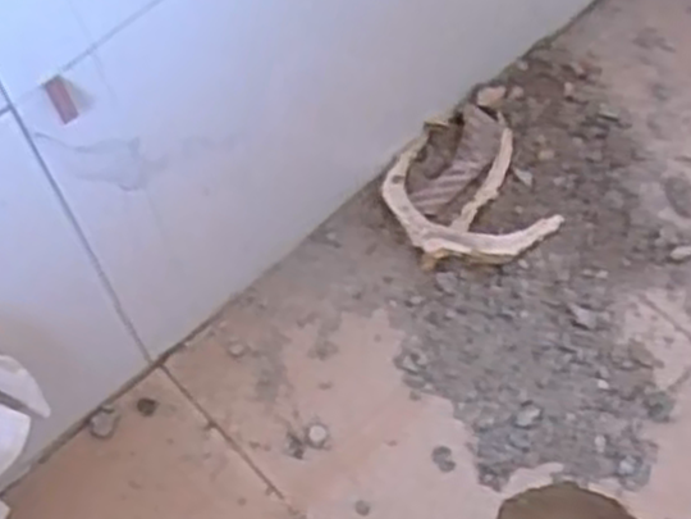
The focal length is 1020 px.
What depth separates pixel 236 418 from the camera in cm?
74.3

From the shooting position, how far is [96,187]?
0.607 meters

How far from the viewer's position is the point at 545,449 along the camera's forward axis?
704 mm

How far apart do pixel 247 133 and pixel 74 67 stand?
0.541ft

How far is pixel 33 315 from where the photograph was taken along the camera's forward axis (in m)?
0.646

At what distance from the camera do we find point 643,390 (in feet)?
2.380

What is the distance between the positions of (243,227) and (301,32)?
156mm

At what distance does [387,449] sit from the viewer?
71.8 cm

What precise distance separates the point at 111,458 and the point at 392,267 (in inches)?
10.14

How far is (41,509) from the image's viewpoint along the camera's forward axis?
2.340 ft

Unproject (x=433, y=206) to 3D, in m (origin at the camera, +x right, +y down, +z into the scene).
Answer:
(0.071, -0.041, 0.830)

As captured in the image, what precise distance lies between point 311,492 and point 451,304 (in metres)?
0.182

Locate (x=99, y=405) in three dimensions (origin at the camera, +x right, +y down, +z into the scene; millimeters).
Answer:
(-182, 108, 748)

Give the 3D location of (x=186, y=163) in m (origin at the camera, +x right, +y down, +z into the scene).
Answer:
(-0.101, -0.060, 0.656)

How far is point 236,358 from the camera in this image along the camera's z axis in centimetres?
76.7

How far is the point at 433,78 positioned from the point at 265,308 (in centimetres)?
22.3

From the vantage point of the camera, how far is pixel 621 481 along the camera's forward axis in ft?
2.278

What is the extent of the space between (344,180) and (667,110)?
11.44 inches
